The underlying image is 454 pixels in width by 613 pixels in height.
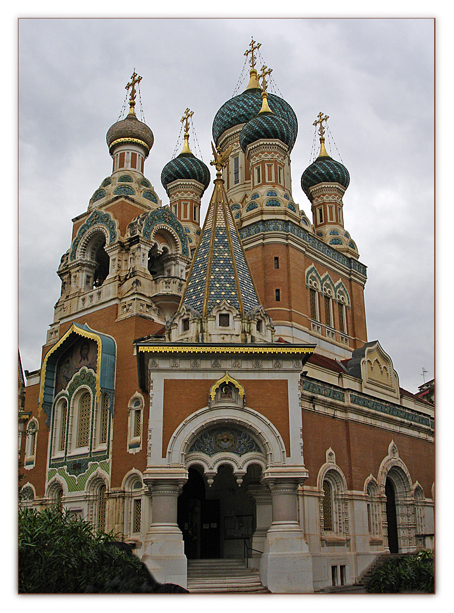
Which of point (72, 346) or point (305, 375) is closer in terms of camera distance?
point (305, 375)

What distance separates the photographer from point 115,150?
2173 cm

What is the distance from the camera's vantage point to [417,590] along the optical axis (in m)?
8.96

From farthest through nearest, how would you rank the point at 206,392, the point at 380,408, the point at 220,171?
the point at 380,408
the point at 220,171
the point at 206,392

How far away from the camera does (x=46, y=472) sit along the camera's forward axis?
17922 millimetres

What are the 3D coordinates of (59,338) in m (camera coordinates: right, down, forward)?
(-5.05, 0.97, 19.00)

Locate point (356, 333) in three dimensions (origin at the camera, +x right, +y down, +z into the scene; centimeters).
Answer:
(447, 94, 2178)

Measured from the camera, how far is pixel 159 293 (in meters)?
18.0

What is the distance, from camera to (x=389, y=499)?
56.7 feet

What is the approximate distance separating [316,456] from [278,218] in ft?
27.3

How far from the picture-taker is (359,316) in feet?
73.3

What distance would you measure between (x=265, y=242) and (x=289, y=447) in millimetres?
9788

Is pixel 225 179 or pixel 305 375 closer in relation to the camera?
pixel 305 375

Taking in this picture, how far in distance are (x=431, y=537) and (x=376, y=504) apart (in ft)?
8.39

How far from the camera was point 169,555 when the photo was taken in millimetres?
10430

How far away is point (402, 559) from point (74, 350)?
10.9 m

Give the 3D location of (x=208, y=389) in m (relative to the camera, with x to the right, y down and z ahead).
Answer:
(-0.34, 1.53, 11.63)

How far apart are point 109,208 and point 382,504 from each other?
1192 centimetres

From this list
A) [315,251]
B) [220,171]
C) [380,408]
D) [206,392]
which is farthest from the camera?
[315,251]

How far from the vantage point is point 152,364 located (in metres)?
11.8

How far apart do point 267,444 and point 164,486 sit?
1978mm

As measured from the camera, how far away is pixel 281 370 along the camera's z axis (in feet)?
39.0
